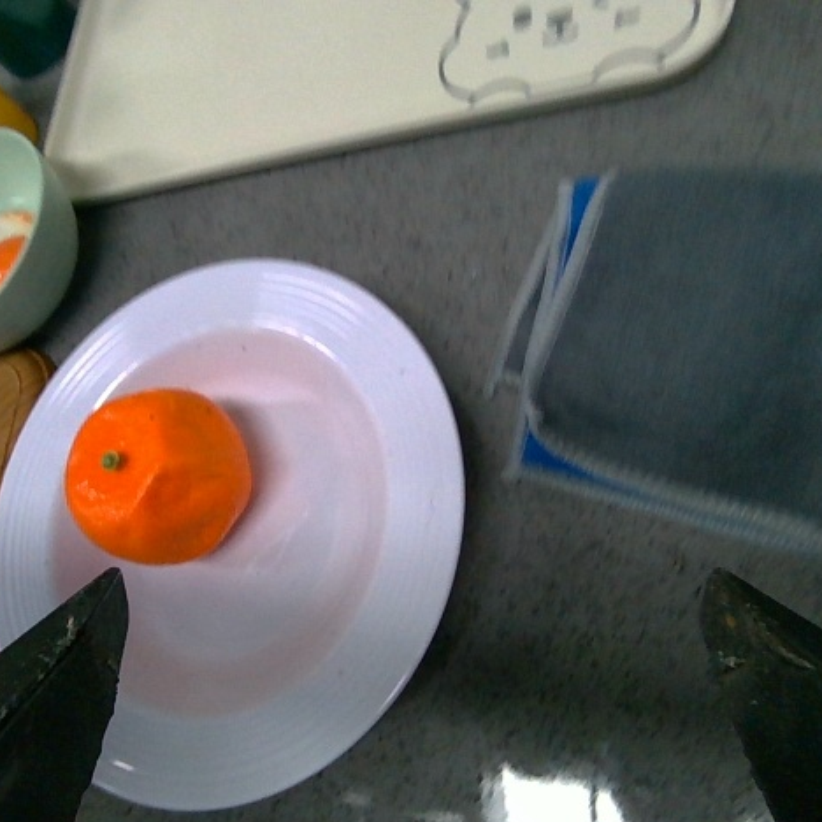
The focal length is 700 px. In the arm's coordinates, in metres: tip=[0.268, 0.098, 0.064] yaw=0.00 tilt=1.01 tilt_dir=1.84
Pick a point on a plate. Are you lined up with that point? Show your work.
Plate: pixel (273, 648)
Going straight down, the gripper lands at: (550, 681)
Gap right in the image ≈ -0.101 m
Gap up in the image ≈ 0.013 m
Image right, in the arm's axes = (cos(yaw), sin(yaw)) = (cos(0.00), sin(0.00)) = (1.000, 0.000)
Image up, in the arm's axes = (-sin(yaw), cos(yaw)) = (0.000, 1.000)
Move = gap right × image right + gap up × image up = -0.101 × (1.000, 0.000) + 0.013 × (0.000, 1.000) = (-0.101, 0.013) m
New position = tip + move = (0.268, 0.098) + (-0.101, 0.013) = (0.167, 0.111) m
Length of the move = √((-0.101)² + 0.013²) = 0.102 m
Lined up (within 0.02 m)? 0.102 ≥ 0.02, so no
